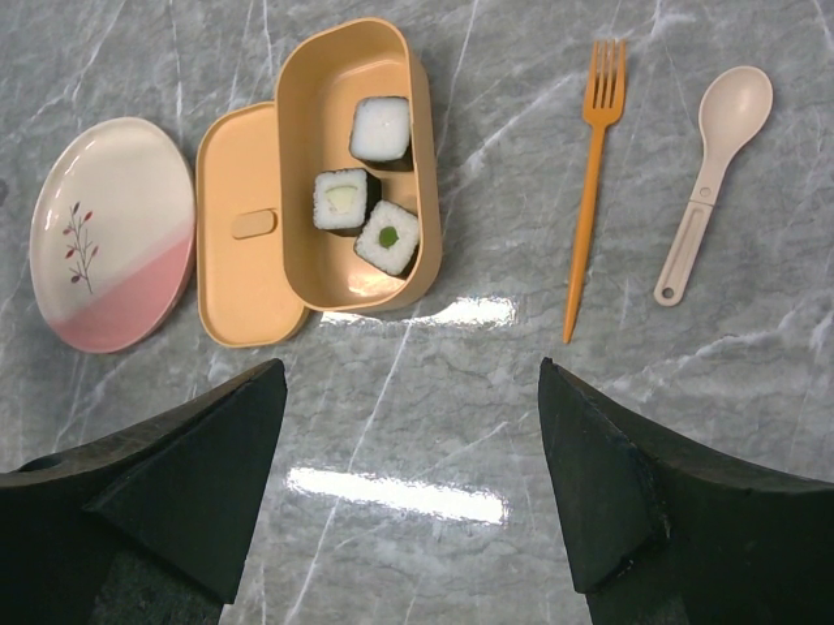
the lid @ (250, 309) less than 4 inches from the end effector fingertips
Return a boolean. False
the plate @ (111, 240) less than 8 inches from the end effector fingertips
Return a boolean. False
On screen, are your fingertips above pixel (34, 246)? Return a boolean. False
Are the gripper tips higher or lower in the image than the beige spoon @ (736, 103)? Lower
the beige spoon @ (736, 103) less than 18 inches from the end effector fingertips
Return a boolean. True
